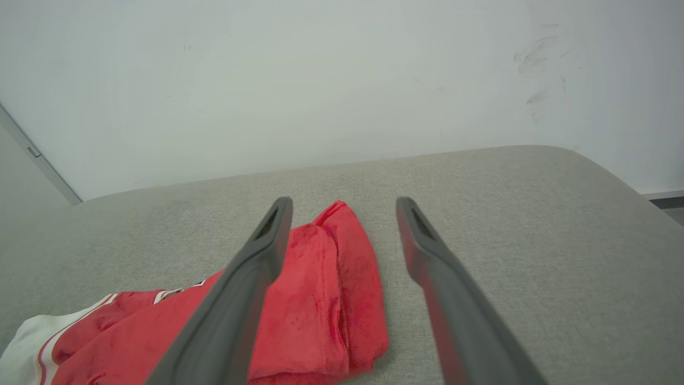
Question: how far is the spot at pixel (553,108) from the spot at pixel (303,184) in real life
Answer in cm.
Answer: 58.9

Question: What depth does the camera see the spot at pixel (257,46) at, in cm?
Answer: 55.9

Question: Give me the depth of the spot at pixel (553,108). Answer in cm.
Answer: 57.4

